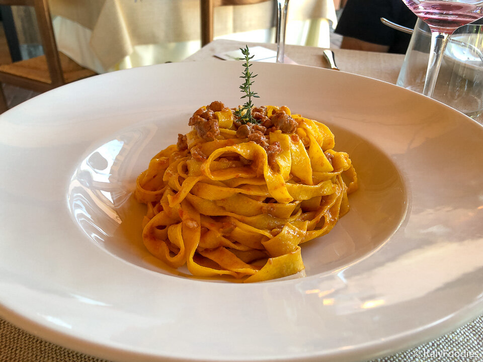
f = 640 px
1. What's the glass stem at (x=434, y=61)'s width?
1.1cm
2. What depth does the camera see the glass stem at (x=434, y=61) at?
57.7cm
